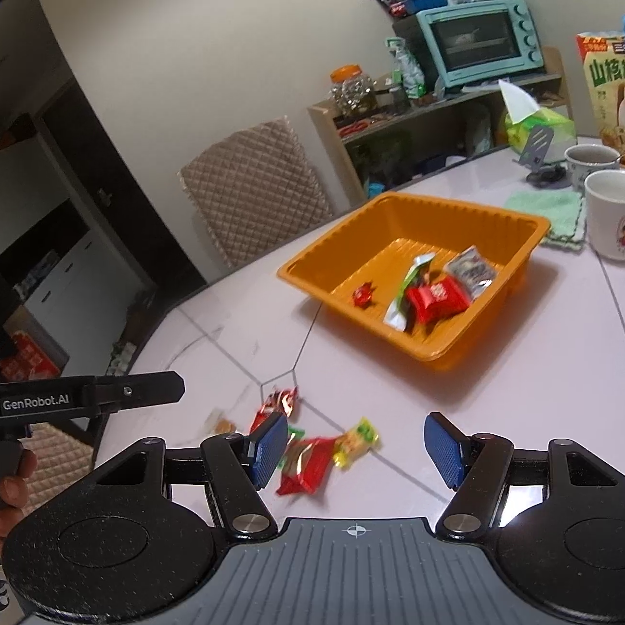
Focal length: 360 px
To grasp the red candy at 438,301, the gripper must open about thirty-eight millimetres.
As far as I can tell, the green cloth is four hundred five millimetres from the camera.
The nearer to the camera, of the orange plastic tray and the red candy at 438,301, is the red candy.
